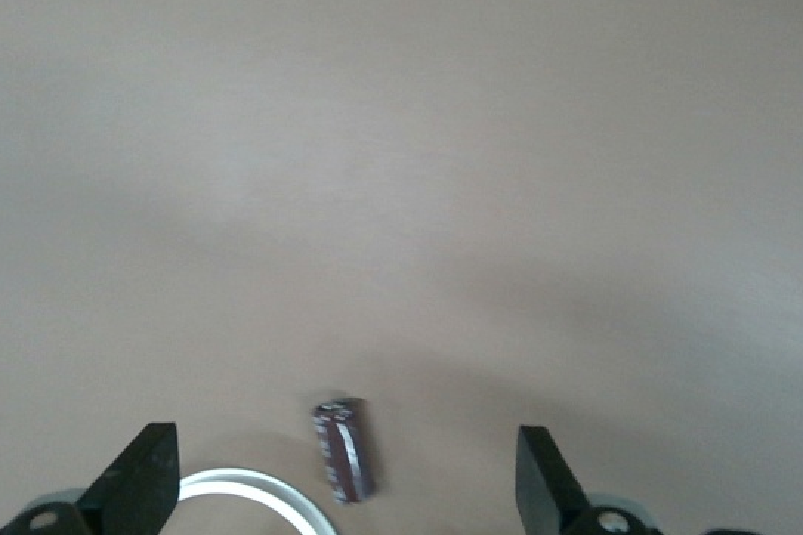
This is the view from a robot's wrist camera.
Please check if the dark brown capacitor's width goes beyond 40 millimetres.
No.
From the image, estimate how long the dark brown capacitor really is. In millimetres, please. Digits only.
66
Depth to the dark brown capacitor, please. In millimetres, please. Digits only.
367
